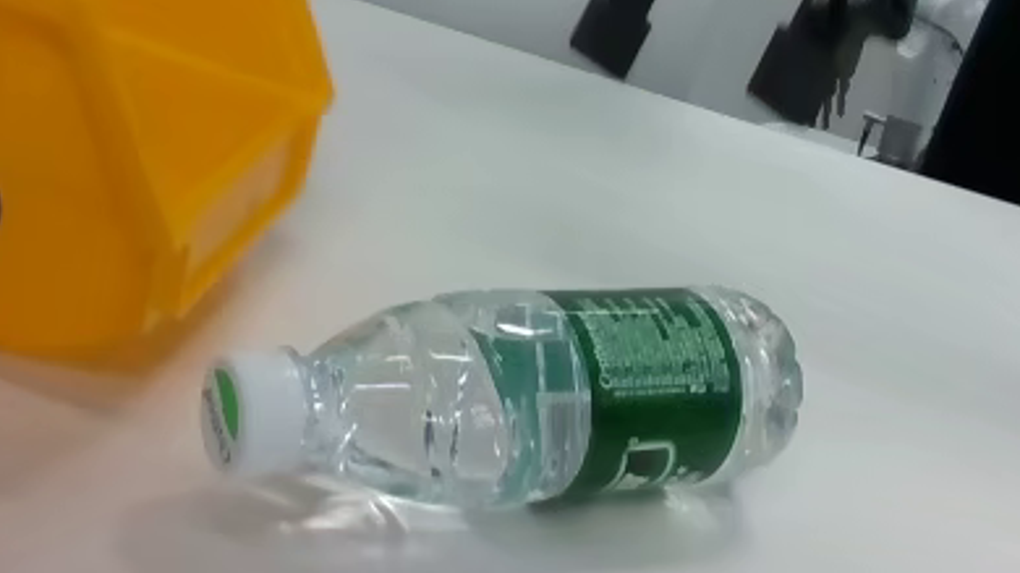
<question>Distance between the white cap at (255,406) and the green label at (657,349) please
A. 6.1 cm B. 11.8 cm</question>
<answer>B. 11.8 cm</answer>
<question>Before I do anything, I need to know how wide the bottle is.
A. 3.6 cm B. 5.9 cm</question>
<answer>B. 5.9 cm</answer>
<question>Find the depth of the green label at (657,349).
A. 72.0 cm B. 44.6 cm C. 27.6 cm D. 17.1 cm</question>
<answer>B. 44.6 cm</answer>
